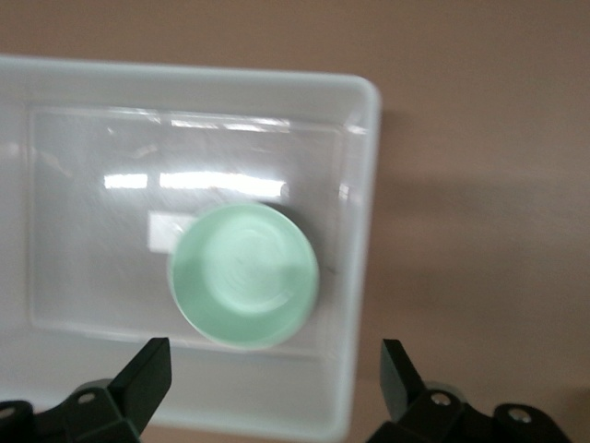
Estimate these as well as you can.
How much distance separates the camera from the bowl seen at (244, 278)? 327mm
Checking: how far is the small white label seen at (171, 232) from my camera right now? 326mm
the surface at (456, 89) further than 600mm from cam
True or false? False
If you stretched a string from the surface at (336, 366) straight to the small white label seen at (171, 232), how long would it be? 190mm
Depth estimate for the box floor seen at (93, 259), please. 332mm
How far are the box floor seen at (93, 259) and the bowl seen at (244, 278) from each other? 144mm
